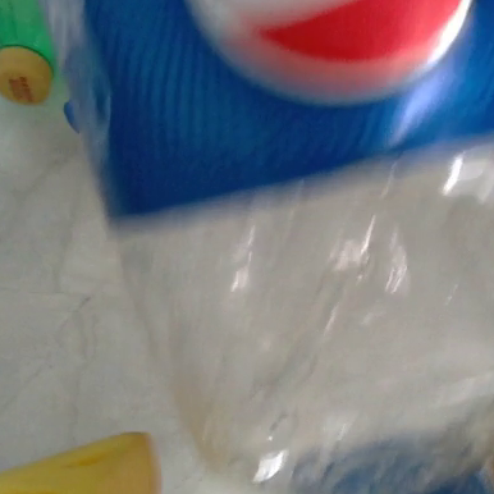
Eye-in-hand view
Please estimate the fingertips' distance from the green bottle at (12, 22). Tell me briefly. 32.9 centimetres.
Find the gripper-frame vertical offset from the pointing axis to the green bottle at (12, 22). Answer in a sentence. You'd move 7.7 centimetres up.
